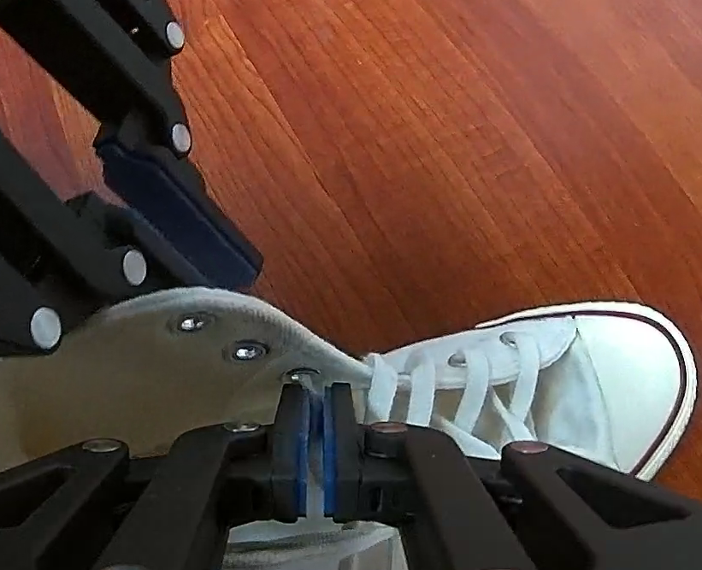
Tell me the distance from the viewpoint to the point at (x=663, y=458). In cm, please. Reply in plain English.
Approximately 21.7 centimetres.

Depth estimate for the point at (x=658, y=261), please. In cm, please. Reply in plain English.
It's about 28.4 centimetres away.

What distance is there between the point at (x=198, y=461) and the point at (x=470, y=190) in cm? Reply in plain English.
22.7 centimetres or so.

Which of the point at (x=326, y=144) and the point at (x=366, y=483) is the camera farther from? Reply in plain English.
Probably the point at (x=326, y=144).

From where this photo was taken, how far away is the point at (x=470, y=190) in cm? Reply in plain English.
The point at (x=470, y=190) sits about 29.4 centimetres away.

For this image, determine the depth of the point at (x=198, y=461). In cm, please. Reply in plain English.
Its depth is about 9.3 centimetres.

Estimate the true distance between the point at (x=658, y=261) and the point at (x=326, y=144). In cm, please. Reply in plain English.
17.1 centimetres

